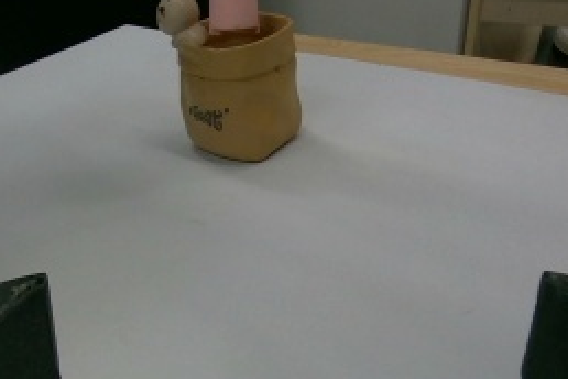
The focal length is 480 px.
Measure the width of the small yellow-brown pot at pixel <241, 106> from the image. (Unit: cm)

7.5 cm

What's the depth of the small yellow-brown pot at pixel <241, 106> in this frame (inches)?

11.7 in

